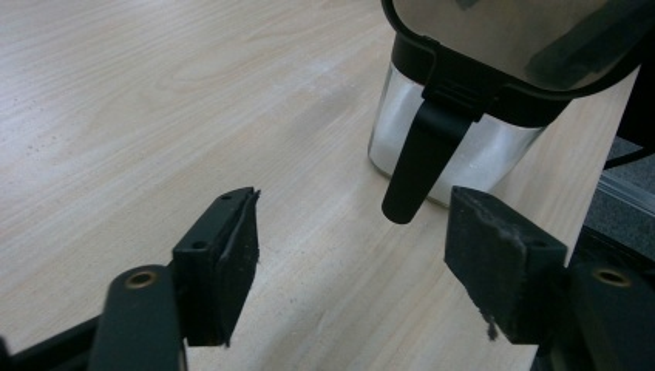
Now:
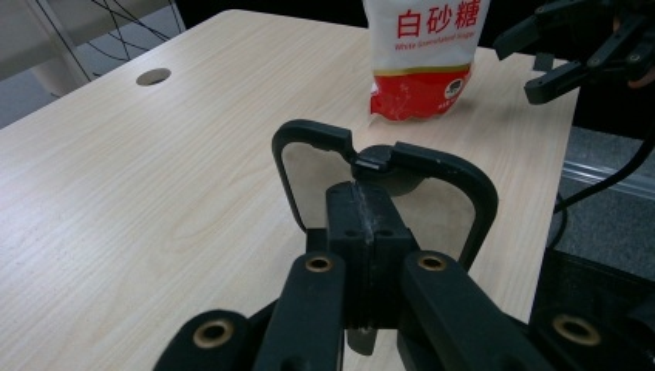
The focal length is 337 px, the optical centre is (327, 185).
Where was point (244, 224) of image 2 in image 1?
[262, 81]
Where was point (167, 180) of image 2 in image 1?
[174, 20]
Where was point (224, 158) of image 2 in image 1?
[246, 14]
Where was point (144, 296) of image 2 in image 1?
[130, 126]
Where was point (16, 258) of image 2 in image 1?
out of view
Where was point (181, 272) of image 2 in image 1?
[179, 112]
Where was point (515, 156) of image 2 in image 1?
hidden
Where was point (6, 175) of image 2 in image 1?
out of view
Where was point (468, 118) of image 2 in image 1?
hidden
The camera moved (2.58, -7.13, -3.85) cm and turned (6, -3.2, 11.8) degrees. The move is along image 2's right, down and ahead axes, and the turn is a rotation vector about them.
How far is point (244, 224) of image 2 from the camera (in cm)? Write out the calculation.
Match in image 1: (262, 81)
Lens distortion: small
With the camera's turn undone = (262, 81) rotated by (-6, 3.2, -11.8) degrees = (267, 132)
Parallax in y = 132 − 224 = -92 px
Pixels from centre = 132 − 185 = -53 px
Depth = (focal length × move down − pixels from centre × move ahead) ÷ parallax = (337 × (-7.13) − (-53) × (-3.85)) ÷ (-92) = (-2402.81 − 204.05) ÷ (-92) = -2606.86 ÷ (-92) = 28.3 cm
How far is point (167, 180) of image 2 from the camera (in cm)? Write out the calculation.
Match in image 1: (174, 20)
Lens distortion: small
With the camera's turn undone = (174, 20) rotated by (-6, 3.2, -11.8) degrees = (177, 95)
Parallax in y = 95 − 180 = -85 px
Pixels from centre = 95 − 185 = -90 px
Depth = (focal length × move down − pixels from centre × move ahead) ÷ parallax = (337 × (-7.13) − (-90) × (-3.85)) ÷ (-85) = (-2402.81 − 346.5) ÷ (-85) = -2749.31 ÷ (-85) = 32.3 cm
